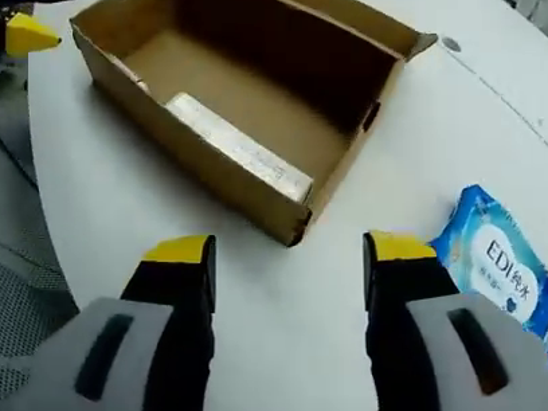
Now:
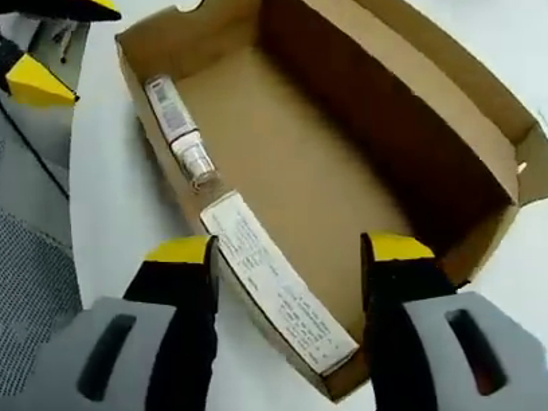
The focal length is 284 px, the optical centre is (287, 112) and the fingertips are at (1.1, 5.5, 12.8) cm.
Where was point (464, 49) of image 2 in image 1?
out of view
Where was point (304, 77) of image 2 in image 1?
[219, 40]
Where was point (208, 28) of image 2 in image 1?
[141, 9]
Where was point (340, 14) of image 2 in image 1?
out of view
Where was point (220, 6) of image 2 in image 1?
out of view
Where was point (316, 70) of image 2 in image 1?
[228, 28]
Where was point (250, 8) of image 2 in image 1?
out of view
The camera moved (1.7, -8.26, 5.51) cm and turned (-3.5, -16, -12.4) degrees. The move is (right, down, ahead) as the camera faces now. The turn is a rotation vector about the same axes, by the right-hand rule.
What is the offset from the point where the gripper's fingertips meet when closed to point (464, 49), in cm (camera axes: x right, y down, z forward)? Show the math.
Match in image 1: out of view, so can't triangulate
Depth: about 26.1 cm
Right of the camera: about 19.3 cm
Down from the camera: about -6.9 cm
From the fingertips = (right, down, depth) - fingertips = (19.3, -6.9, 26.1) - (1.1, 5.5, 12.8) = (18.2, -12.4, 13.3) cm
Is that point where the fingertips would close? no
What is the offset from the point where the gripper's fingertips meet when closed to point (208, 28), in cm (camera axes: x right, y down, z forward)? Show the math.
Match in image 1: (141, 9)
Lens distortion: too large to triangulate
Depth: about 26.0 cm
Right of the camera: about -7.6 cm
Down from the camera: about -8.1 cm
From the fingertips = (right, down, depth) - fingertips = (-7.6, -8.1, 26.0) - (1.1, 5.5, 12.8) = (-8.7, -13.6, 13.2) cm
Is that point where the fingertips would close? no
